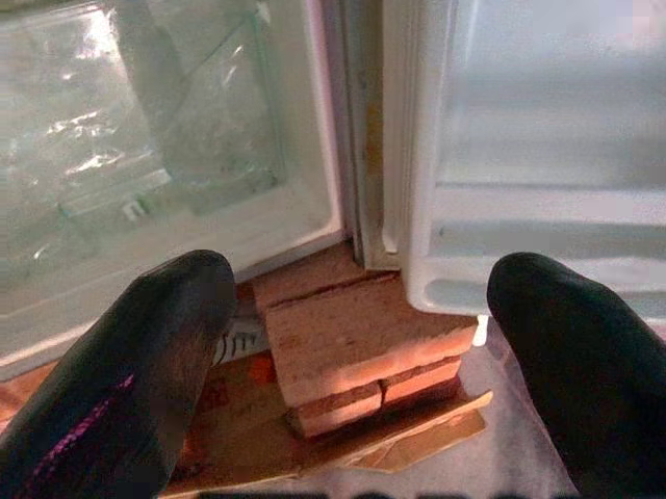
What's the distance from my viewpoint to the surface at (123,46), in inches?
12.6 inches
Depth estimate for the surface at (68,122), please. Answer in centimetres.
34.7 centimetres
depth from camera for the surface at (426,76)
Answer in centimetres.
18.3 centimetres
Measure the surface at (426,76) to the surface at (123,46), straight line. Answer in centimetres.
25.6 centimetres
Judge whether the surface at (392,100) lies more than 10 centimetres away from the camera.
yes
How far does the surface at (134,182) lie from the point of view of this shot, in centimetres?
40.4 centimetres
